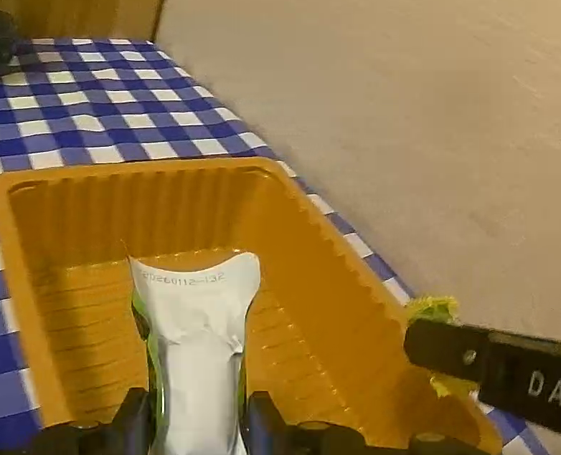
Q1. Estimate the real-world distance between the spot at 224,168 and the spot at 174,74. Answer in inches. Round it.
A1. 12 inches

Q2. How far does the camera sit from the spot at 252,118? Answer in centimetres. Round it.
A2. 59 centimetres

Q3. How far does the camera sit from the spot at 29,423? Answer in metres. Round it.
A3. 0.25 metres

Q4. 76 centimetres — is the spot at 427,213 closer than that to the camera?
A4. yes

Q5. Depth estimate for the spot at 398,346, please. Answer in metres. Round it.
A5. 0.31 metres

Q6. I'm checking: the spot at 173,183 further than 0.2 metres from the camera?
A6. yes

